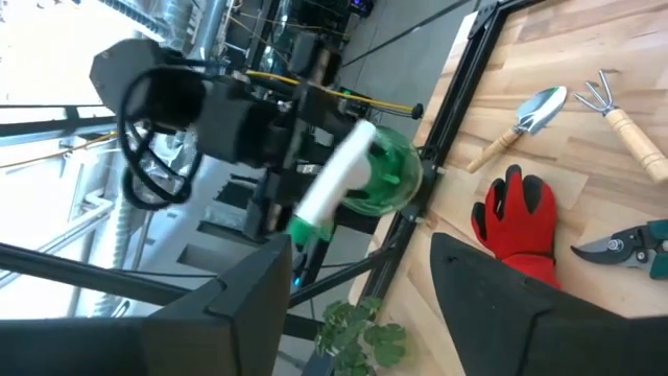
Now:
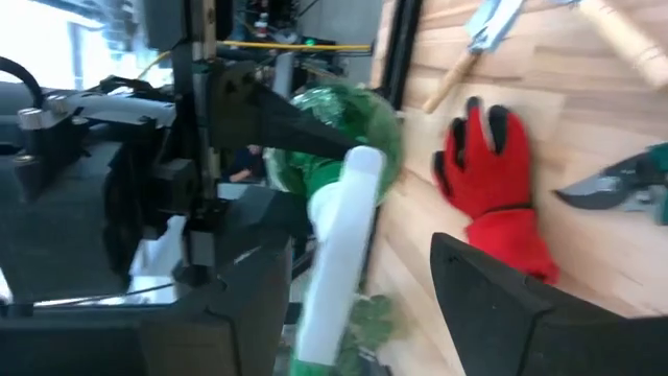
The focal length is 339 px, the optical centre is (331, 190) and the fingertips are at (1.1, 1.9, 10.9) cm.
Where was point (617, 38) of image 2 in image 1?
[630, 143]
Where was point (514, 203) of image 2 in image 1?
[537, 251]
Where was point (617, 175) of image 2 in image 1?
[620, 239]
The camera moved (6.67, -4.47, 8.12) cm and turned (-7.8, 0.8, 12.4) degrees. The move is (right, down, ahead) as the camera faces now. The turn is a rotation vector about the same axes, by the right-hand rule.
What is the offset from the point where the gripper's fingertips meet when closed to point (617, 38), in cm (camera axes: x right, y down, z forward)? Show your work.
Match in image 1: (630, 143)
Lens distortion: small
Without the rotation = (630, 143) rotated by (7.8, -0.8, -12.4) degrees = (611, 30)
Disparity in y = 30 - 38 = -8 px, too small to triangulate
Estimated depth ≈ 22.9 cm
Right of the camera ≈ 19.6 cm
Down from the camera ≈ -10.4 cm
Offset = (right, down, depth) - fingertips = (19.6, -10.4, 22.9) - (1.1, 1.9, 10.9) = (18.5, -12.3, 12.0) cm
Would the fingertips close on that exact spot? no
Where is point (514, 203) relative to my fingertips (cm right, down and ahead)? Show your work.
Match in image 1: (537, 251)
Lens distortion: small
Without the rotation = (537, 251) rotated by (7.8, -0.8, -12.4) degrees = (533, 160)
Disparity in y = 160 - 203 = -43 px
Pixels from centre = 160 - 190 = -30 px
Depth = (focal length * move down - pixels from centre * move ahead) / disparity = (339 * (-4.47) - (-30) * 8.12) / (-43) = (-1515.33 - (-243.6)) / (-43) = -1271.73 / (-43) = 29.6 cm
Right of the camera = (x - centre x) * depth / focal length = (514 - 331) * 29.6 / 339 = 16.0 cm
Down from the camera = (y - centre y) * depth / focal length = (203 - 190) * 29.6 / 339 = 1.1 cm
Offset = (right, down, depth) - fingertips = (16.0, 1.1, 29.6) - (1.1, 1.9, 10.9) = (14.9, -0.8, 18.7) cm
Would the fingertips close on that exact spot? no
